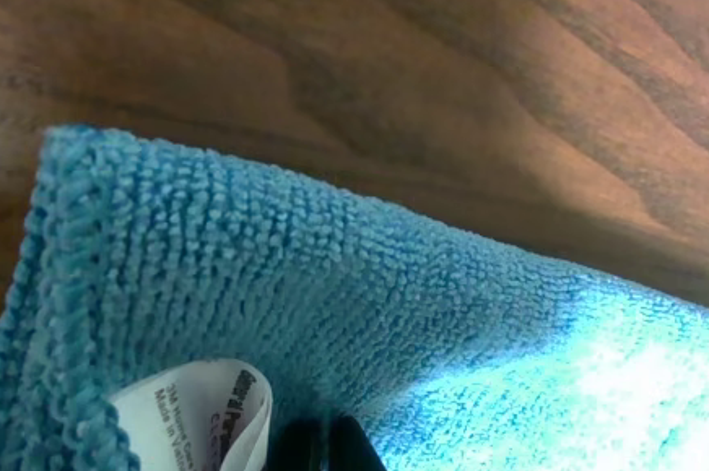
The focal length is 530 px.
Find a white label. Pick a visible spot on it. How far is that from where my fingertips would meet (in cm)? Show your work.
Where the fingertips would meet: at (308, 442), depth ≈ 9.5 cm
White label: at (197, 408), depth ≈ 7.5 cm
Forward = object depth − fingertip depth = 7.5 − 9.5 = -2.0 cm
Right of the fingertips ≈ -1.6 cm
Down from the fingertips ≈ -1.2 cm
Straight-line distance = √(forward² + right² + down²) = √((-2.0)² + (-1.6)² + (-1.2)²) = 2.8 cm
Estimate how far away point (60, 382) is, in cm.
6.5
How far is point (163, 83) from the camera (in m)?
0.072
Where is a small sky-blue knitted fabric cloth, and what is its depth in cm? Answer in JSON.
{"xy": [587, 414], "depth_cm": 12.5}
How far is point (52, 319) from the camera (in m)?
0.065
